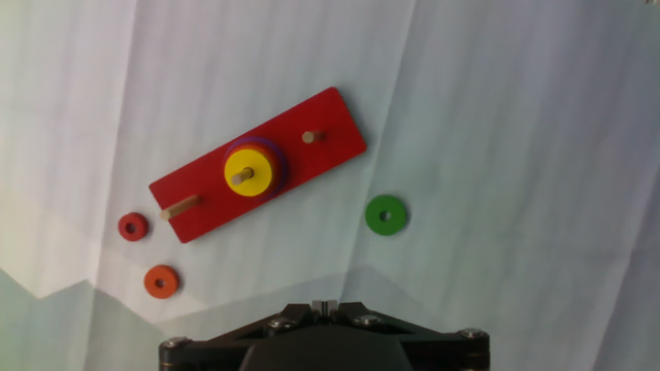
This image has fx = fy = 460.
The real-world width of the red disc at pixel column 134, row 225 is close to 2.4 cm.
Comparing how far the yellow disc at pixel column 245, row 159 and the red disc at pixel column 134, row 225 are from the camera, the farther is the red disc.
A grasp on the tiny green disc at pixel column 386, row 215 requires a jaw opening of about 3.3 cm.
